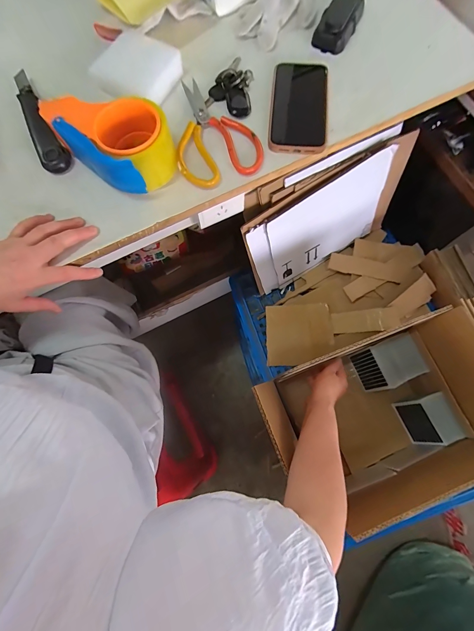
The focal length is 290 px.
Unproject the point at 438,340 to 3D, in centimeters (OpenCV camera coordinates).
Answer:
(38.2, 4.7, 54.8)

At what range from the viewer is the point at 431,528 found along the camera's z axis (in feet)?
2.979

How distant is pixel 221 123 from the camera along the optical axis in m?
0.383

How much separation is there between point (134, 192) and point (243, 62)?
27.1 centimetres

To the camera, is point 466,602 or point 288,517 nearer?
point 288,517

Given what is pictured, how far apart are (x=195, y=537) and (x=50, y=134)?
48.7 cm

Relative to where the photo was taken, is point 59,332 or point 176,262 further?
point 176,262

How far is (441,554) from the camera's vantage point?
2.701 feet

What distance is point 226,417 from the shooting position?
3.319 ft

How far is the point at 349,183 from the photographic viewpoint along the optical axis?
0.537 m

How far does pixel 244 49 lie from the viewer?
0.445 meters

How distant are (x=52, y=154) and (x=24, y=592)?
44.6 centimetres

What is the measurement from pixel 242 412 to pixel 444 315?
704mm

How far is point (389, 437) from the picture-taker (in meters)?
0.637

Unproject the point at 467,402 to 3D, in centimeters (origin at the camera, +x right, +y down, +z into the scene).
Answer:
(41.7, 15.7, 52.4)

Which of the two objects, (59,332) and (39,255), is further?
(59,332)

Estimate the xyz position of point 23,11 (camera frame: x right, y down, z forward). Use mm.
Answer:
(-356, -507, 482)

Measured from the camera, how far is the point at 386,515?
0.410 m

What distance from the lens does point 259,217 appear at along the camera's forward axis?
52.1 cm

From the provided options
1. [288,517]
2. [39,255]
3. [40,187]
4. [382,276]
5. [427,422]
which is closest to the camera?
[288,517]

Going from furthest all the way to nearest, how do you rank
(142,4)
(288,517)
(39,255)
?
(142,4) > (39,255) > (288,517)

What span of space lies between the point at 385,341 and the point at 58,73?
0.852 meters

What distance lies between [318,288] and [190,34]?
0.528 metres
